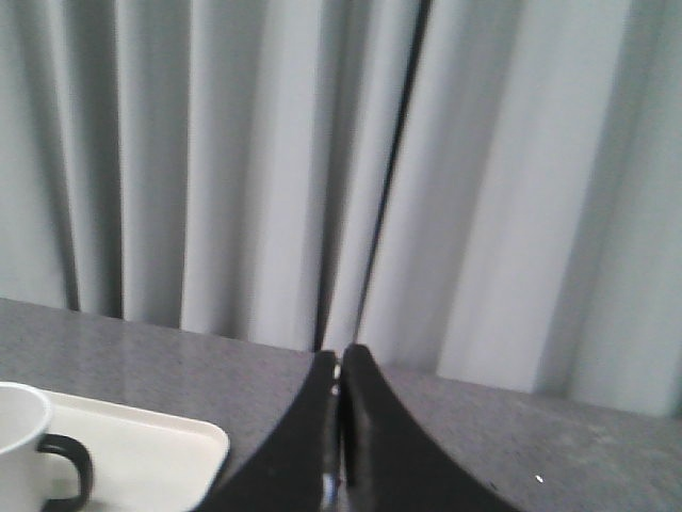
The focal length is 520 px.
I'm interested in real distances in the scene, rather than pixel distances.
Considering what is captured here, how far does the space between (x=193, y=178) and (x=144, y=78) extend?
137 mm

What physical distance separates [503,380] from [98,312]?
569 mm

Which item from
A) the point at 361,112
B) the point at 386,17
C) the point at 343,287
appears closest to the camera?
the point at 386,17

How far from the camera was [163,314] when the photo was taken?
77.0 cm

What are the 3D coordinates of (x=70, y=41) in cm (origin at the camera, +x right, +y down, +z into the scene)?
(-32.2, -24.4, 63.9)

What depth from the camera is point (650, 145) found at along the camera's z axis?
631mm

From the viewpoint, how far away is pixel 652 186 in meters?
0.638

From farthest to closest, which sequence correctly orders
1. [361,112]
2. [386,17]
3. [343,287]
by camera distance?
[343,287]
[361,112]
[386,17]

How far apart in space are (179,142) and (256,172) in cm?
10.8

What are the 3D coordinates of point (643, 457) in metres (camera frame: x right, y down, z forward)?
(0.333, 0.233, 0.577)

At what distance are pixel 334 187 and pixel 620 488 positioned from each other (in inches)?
17.73

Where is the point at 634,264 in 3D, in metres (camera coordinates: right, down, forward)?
(0.373, 0.025, 0.666)

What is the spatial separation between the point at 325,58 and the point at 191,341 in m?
0.397

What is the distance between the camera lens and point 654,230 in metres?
0.646

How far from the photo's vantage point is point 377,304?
679 millimetres

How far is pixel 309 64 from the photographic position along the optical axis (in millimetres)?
602

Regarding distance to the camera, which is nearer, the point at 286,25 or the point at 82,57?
the point at 286,25

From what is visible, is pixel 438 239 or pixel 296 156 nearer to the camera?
pixel 296 156

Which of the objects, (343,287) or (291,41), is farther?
(343,287)

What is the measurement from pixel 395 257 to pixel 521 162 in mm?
191

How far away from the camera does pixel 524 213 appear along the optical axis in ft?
2.120

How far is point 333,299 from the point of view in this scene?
0.692m

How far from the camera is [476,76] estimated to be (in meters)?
0.629
